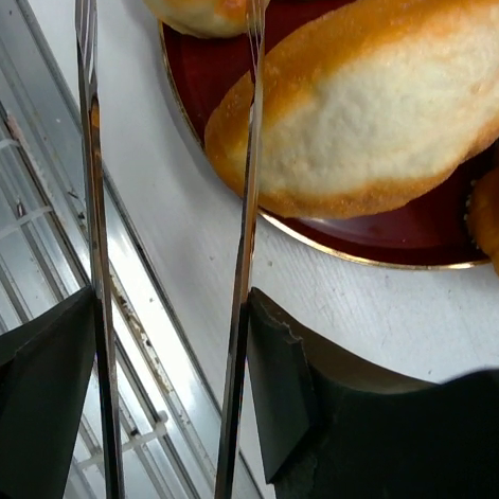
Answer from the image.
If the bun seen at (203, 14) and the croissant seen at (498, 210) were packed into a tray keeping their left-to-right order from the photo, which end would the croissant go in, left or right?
Right.
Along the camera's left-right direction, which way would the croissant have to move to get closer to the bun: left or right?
Left.
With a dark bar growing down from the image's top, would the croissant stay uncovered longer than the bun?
Yes.
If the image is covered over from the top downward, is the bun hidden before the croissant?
Yes.
